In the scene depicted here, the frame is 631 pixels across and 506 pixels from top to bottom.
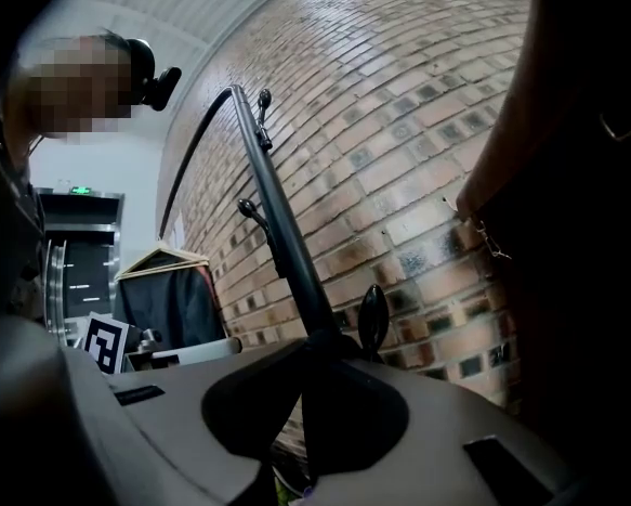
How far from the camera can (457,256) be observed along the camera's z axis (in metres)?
0.241

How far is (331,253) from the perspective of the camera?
374 millimetres

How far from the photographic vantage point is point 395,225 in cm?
30.1

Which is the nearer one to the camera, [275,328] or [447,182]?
[447,182]

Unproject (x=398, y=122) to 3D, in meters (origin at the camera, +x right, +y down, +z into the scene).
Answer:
(0.184, -0.287, 0.286)

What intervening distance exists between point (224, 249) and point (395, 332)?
0.656m

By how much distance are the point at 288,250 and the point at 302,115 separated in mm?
512

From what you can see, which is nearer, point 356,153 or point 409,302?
point 409,302

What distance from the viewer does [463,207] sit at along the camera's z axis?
0.541ft

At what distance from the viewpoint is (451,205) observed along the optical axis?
0.803ft

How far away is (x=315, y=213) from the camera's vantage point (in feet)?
1.300

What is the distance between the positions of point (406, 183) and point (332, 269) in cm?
23.8

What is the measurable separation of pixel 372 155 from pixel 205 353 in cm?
45.2

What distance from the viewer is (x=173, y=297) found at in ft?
1.819

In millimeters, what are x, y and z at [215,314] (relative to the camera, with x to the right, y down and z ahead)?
(-421, 260, 605)

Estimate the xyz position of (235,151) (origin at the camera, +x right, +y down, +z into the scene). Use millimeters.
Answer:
(-348, -447, 611)

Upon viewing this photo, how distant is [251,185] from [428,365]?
2.323 ft

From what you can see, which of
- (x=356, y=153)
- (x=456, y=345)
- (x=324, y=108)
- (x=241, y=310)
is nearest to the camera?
(x=456, y=345)

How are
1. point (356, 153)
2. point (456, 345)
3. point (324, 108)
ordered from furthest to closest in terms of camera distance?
point (324, 108) > point (356, 153) > point (456, 345)

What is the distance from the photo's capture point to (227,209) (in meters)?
0.616

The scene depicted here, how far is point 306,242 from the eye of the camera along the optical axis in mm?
409

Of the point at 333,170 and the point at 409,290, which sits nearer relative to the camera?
the point at 409,290

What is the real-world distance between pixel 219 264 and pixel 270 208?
639mm
